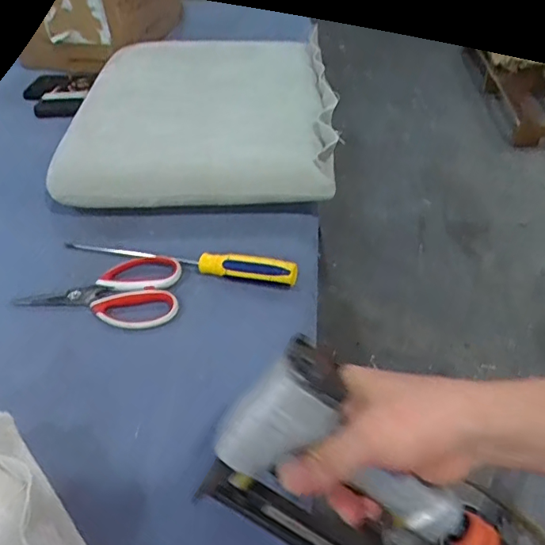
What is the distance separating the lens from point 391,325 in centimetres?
136.8

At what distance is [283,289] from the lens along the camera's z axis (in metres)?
0.579

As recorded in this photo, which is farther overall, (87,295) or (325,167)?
(325,167)

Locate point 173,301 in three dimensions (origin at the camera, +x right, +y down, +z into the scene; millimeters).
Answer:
(-108, 31, 569)

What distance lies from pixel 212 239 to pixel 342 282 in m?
0.747

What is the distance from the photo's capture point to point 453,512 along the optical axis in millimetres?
369

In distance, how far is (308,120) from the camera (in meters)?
0.726

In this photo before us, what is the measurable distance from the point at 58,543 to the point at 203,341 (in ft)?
0.707

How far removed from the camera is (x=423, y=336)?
1355 mm

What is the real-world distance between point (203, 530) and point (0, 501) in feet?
0.488

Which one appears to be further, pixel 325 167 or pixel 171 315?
pixel 325 167

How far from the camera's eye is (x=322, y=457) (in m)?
0.327

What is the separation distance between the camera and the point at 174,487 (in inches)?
17.06

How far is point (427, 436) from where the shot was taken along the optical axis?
313mm

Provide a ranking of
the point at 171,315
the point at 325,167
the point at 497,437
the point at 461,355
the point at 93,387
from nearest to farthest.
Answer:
the point at 497,437, the point at 93,387, the point at 171,315, the point at 325,167, the point at 461,355

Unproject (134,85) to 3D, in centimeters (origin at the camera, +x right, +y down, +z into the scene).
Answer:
(-22.3, -30.2, 84.5)

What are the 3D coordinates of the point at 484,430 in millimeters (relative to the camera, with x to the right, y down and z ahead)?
(126, 94, 313)

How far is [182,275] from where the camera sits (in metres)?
0.599

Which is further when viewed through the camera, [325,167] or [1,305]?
[325,167]

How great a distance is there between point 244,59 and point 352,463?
0.727 m

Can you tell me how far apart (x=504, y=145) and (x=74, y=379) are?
68.13 inches

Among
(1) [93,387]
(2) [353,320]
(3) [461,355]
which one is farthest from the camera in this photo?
(2) [353,320]

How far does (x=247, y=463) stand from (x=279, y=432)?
0.034m
